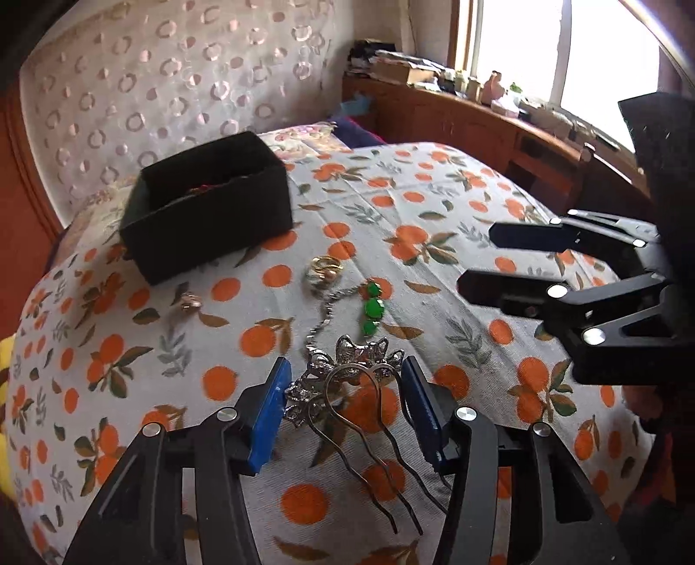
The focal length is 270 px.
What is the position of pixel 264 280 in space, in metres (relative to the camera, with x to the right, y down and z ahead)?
(-0.055, -0.010, 0.174)

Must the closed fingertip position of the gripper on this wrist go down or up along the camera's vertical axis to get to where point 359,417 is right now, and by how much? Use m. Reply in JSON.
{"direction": "down", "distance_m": 0.024}

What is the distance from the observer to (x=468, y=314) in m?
0.160

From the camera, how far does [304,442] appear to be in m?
0.112

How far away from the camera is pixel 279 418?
9.2 cm

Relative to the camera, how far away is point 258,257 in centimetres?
18.7

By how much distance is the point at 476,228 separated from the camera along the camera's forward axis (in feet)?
0.718

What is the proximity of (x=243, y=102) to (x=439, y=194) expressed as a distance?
1960mm

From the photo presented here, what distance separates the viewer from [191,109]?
1280mm

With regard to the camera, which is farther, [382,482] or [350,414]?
[350,414]

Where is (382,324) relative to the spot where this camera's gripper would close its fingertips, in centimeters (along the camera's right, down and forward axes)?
(2.1, -1.8, 2.4)

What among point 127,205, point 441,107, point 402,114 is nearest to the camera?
point 127,205

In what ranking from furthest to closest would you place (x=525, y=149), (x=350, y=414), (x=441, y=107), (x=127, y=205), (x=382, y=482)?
1. (x=441, y=107)
2. (x=525, y=149)
3. (x=127, y=205)
4. (x=350, y=414)
5. (x=382, y=482)

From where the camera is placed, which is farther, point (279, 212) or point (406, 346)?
point (279, 212)

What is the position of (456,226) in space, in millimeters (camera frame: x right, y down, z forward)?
(98, -62, 219)

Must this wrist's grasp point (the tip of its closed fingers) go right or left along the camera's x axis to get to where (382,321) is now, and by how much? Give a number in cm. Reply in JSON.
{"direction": "right", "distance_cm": 2.1}

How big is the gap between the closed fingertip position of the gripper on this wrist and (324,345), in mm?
20

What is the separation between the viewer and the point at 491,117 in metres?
0.926

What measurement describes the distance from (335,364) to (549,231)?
0.460 ft

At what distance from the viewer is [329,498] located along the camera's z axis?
0.310 feet

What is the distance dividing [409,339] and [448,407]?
7.0cm

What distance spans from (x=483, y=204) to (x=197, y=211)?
10.58 inches

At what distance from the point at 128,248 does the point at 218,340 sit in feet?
0.310

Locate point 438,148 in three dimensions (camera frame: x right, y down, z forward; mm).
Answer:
(140, -227, 350)

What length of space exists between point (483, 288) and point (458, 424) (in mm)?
66

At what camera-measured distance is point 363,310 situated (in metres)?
0.160

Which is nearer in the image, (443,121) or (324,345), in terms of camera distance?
(324,345)
